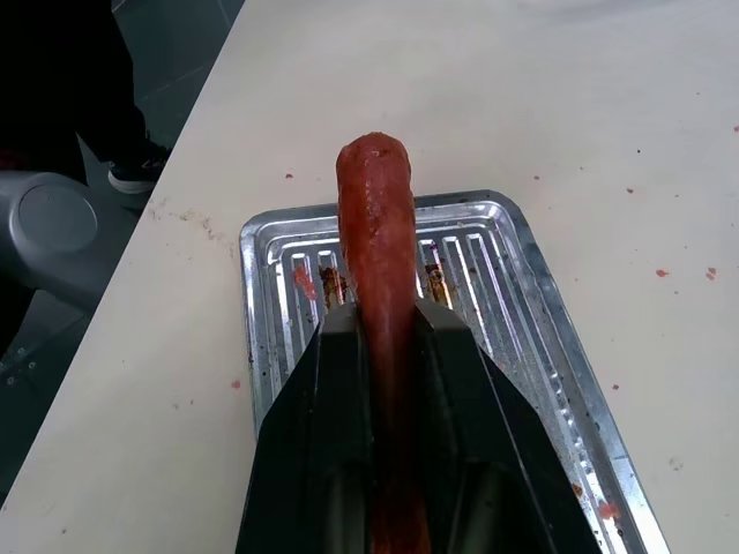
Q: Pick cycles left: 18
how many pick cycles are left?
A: 18 cycles
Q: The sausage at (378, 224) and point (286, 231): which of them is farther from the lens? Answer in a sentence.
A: The more distant is point (286, 231).
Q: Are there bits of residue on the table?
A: Yes, small reddish crumbs are scattered on it.
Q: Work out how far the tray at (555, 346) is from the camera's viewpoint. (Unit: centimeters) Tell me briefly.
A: Around 20.5 cm.
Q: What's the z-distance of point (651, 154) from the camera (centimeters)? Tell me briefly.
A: 27.0 cm from the camera.
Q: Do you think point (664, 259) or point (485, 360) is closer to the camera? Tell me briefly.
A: Going with point (485, 360).
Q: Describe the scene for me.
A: A black gripper is holding a reddish sausage above a ridged silver metal tray on a white table. The tray has some brown and reddish residue on it, and small crumbs are scattered around the table. At the left, part of a person in dark clothing and a grey rounded piece of equipment are visible beyond the table edge.
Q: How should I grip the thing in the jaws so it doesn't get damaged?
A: Use light, even pressure, since it looks soft and could split or slip if squeezed hard.
